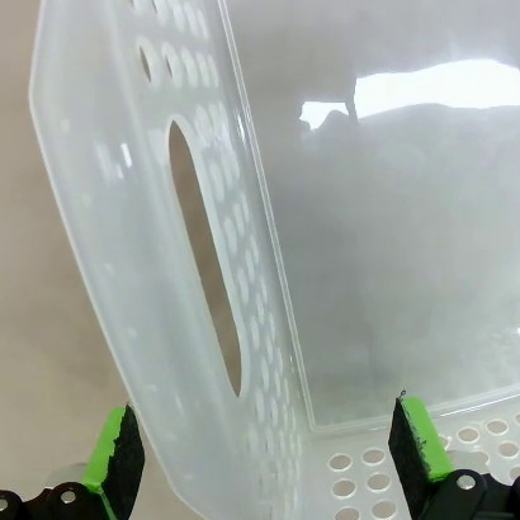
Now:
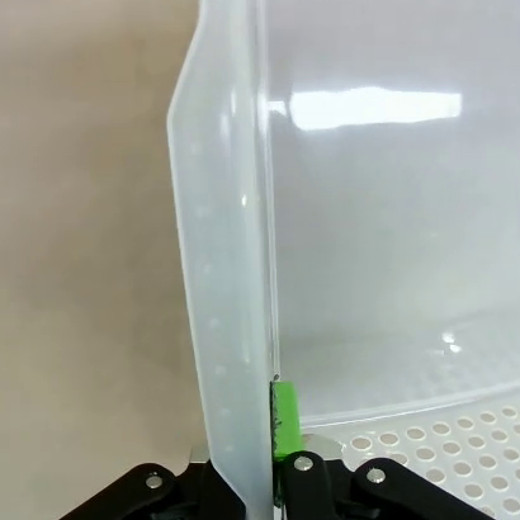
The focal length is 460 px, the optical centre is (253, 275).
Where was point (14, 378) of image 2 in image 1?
[102, 398]
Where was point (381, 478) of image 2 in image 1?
out of view
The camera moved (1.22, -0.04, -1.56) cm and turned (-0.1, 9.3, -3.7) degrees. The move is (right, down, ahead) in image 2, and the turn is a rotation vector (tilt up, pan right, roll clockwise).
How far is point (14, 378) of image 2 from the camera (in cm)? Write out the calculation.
Same point in image 1: (102, 398)
Lens distortion: too large to triangulate
Estimated depth: about 17.0 cm
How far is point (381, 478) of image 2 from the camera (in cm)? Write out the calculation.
Same point in image 1: out of view, so can't triangulate
Estimated depth: about 9.2 cm
